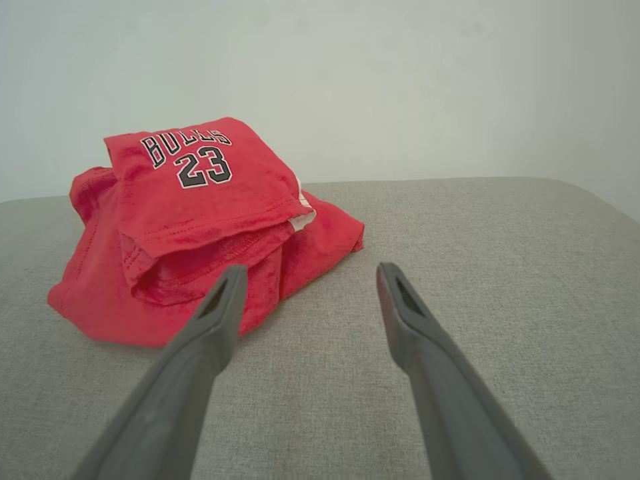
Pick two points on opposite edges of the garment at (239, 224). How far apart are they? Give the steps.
Physical size ≈ 22.3 cm
Edge pixels: (76, 249), (340, 210)
Size in pixels = √((340 - 76)² + (249 - 210)²) = 267 px
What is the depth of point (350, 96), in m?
0.568
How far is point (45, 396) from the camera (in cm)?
22.1
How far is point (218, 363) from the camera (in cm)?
8.4
